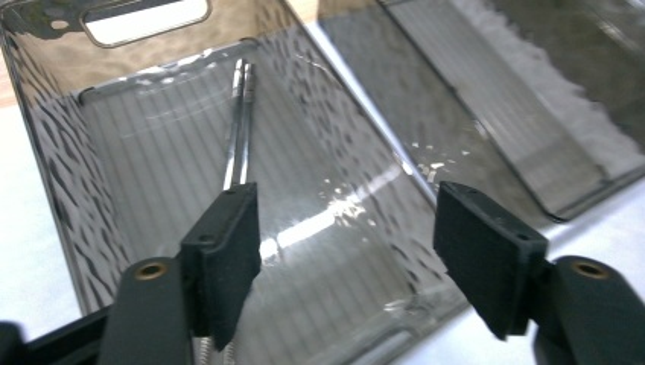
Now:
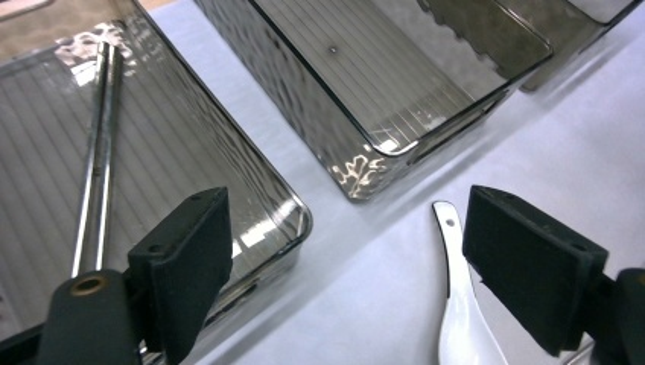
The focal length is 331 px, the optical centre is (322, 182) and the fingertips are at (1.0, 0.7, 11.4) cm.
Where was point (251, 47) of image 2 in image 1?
[389, 84]
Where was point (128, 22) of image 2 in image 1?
[260, 40]
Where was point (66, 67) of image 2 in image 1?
[203, 79]
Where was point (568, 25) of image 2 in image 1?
out of view
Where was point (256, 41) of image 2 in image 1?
[399, 80]
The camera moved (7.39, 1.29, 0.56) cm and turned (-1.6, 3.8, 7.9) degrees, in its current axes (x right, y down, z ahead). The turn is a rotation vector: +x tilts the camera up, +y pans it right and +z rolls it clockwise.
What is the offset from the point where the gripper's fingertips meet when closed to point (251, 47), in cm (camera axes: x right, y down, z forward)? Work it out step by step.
In image 1: (389, 84)
Lens distortion: small
Corrected for the turn = (389, 84) rotated by (1.6, -3.8, -7.9) degrees = (352, 68)
Shift in x = 352 - 251 = 101 px
Pixels from centre = 352 - 322 = 30 px
Depth = (focal length · move right - pixels from centre · move ahead) / shift = (331 · 7.39 - 30 · 0.56) / 101 = (2446.09 - 16.8) / 101 = 2429.29 / 101 = 24.1 cm
Right of the camera = (x - centre x) · depth / focal length = (251 - 322) · 24.1 / 331 = -5.2 cm
Down from the camera = (y - centre y) · depth / focal length = (47 - 182) · 24.1 / 331 = -9.8 cm
From the fingertips = (right, down, depth) - fingertips = (-5.2, -9.8, 24.1) - (1.0, 0.7, 11.4) = (-6.2, -10.5, 12.7) cm
If I closed now, would that point be between the fingertips? no
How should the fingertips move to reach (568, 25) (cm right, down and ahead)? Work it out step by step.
In image 1: out of view, so can't triangulate
Estimated depth ≈ 24.4 cm
Right of the camera ≈ 18.3 cm
Down from the camera ≈ -11.8 cm
From the fingertips = (right, down, depth) - fingertips = (18.3, -11.8, 24.4) - (1.0, 0.7, 11.4) = (17.3, -12.5, 13.0) cm
If I closed now, would that point be between the fingertips? no
